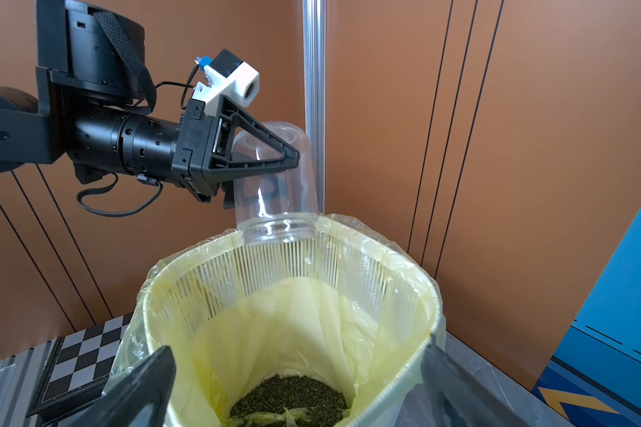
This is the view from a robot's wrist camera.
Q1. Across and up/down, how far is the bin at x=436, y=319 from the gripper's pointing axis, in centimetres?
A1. right 11.9; down 8.3

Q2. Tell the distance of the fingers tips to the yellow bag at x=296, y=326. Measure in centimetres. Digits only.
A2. 36.0

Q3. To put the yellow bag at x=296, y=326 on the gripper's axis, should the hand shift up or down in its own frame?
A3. down

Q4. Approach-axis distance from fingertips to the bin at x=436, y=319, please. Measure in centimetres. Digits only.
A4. 9.4

